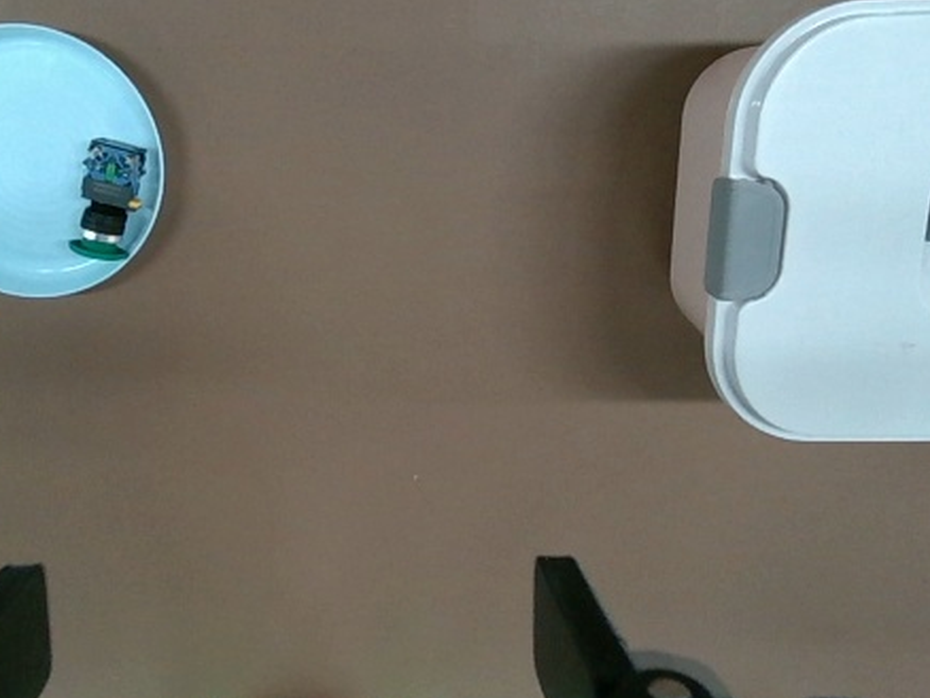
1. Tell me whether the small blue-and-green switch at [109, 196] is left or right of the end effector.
Confirmed: left.
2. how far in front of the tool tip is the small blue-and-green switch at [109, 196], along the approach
15.2 inches from the fingertips.
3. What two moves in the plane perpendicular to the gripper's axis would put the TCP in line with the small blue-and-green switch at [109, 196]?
You'd move 5.8 inches left and 2.9 inches up.
